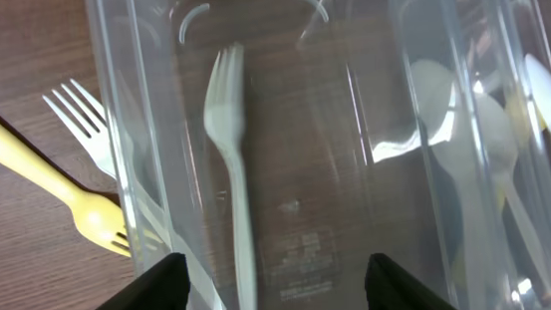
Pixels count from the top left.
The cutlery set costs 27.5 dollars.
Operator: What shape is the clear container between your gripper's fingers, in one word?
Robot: Rectangular
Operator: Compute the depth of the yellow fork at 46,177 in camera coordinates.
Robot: The yellow fork at 46,177 has a depth from the camera of 20.0 centimetres.
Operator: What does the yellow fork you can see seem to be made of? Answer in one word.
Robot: Plastic
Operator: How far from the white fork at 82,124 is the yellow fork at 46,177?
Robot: Taking depth into account, the yellow fork at 46,177 and the white fork at 82,124 are 3.9 centimetres apart.
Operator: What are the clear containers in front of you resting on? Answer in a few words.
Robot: A brown wooden surface
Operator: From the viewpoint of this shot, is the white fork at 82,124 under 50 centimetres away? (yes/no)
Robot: yes
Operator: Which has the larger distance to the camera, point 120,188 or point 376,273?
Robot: Of point 120,188 and point 376,273, the one sitting further away is point 120,188.
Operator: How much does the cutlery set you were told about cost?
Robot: The cutlery set costs 27.5 dollars.
